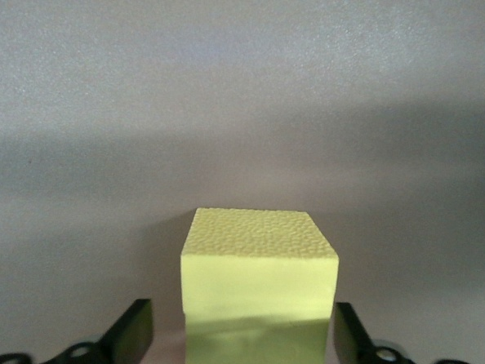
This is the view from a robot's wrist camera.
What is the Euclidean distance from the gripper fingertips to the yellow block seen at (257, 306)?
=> Around 52 mm to the yellow block seen at (257, 306).
